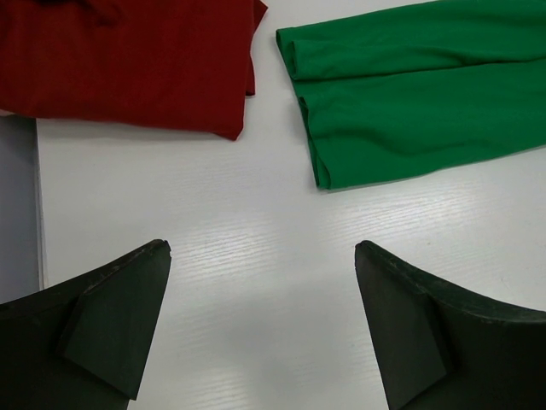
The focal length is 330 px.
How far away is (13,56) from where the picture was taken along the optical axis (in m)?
0.275

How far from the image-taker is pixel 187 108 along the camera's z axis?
0.299 meters

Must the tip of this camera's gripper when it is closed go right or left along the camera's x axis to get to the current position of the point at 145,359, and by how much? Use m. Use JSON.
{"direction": "left", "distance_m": 0.043}

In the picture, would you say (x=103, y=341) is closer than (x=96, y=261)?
Yes

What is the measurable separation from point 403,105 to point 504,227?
16.5cm

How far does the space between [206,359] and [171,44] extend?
0.279m

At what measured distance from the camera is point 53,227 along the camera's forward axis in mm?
305

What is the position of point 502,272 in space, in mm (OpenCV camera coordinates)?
(228, 63, 333)

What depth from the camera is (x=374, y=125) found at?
331 millimetres

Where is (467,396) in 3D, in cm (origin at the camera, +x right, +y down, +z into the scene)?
(4.0, 3.9, 6.9)

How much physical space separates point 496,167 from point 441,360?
1.165ft

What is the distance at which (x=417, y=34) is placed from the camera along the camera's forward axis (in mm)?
373

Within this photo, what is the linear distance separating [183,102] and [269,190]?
0.370ft

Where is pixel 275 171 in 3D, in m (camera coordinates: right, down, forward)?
(0.001, -0.039, 0.335)

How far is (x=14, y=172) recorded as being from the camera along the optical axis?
31.9cm

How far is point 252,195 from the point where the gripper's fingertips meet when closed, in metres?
0.182

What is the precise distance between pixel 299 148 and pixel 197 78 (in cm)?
11.7

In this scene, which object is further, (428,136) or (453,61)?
(453,61)

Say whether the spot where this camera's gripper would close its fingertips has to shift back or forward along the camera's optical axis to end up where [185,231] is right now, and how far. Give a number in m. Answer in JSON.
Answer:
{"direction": "forward", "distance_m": 0.165}

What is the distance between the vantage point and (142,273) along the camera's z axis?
0.392ft

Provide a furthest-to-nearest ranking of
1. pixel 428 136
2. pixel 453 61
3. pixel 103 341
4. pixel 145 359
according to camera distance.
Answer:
pixel 453 61
pixel 428 136
pixel 145 359
pixel 103 341

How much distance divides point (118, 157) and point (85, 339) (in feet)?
0.902

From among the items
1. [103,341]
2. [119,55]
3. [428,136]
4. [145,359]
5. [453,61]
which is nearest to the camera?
[103,341]

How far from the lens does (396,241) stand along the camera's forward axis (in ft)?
1.084

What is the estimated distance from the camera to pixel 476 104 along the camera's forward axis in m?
0.359

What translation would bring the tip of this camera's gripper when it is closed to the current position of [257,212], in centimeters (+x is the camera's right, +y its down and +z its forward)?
(-1.2, -1.4, 17.5)

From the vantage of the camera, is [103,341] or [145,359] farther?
[145,359]
